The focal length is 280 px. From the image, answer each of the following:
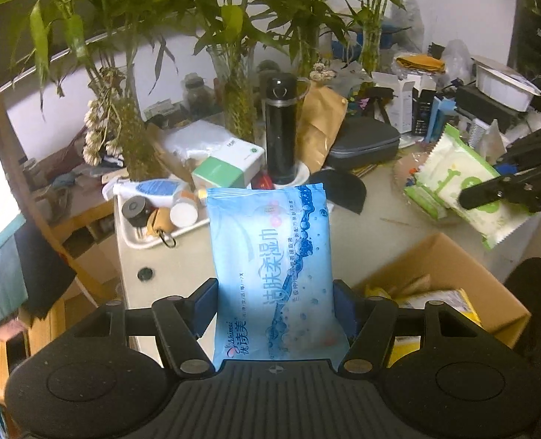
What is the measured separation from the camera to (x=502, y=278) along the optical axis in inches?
15.71

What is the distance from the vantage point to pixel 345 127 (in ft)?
2.086

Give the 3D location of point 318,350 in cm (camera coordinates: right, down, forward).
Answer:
(2.5, 6.8, 13.1)

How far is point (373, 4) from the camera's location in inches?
22.90

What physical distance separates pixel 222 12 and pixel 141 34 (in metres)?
0.170

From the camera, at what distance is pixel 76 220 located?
72.1 cm

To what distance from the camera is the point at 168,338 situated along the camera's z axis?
0.070 m

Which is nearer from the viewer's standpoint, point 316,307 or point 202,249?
point 316,307

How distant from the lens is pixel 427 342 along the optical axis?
6.2cm

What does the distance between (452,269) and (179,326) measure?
320mm

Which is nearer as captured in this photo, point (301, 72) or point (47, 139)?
point (301, 72)

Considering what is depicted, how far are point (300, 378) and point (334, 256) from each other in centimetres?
43.5

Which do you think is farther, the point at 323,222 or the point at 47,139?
the point at 47,139

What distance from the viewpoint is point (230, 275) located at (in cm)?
14.9

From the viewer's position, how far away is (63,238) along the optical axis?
30.76 inches

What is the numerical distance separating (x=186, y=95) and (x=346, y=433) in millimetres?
1019

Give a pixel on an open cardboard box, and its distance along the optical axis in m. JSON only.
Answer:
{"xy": [438, 271], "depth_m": 0.298}

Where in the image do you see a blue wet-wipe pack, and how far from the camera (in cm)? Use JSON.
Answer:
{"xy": [272, 267], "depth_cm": 14.8}

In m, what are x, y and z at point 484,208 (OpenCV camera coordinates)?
(0.179, -0.009, 0.180)
